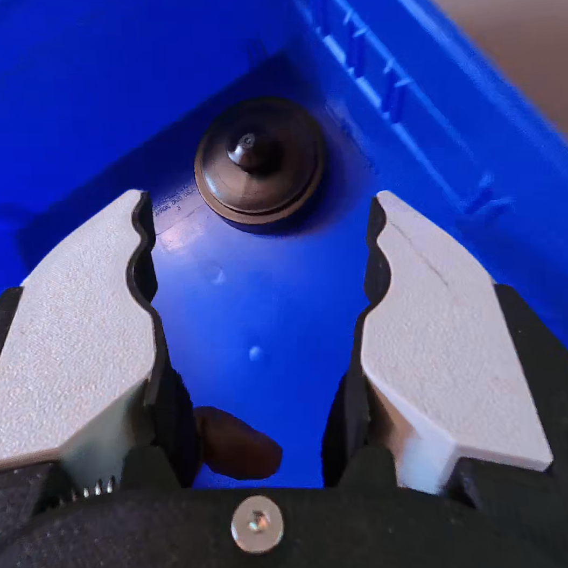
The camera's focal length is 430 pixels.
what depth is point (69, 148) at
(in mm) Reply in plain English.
In camera coordinates, point (69, 148) has a depth of 205 millimetres.
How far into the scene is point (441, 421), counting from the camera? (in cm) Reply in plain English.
Relative to the camera, point (441, 421) sits at a depth of 6.9 centimetres.
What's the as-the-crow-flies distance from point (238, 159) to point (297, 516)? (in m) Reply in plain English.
In the real scene, point (238, 159) and point (297, 516) are separated by 0.152 metres, point to point.
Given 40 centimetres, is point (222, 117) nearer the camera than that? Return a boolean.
True
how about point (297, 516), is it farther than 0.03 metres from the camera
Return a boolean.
True
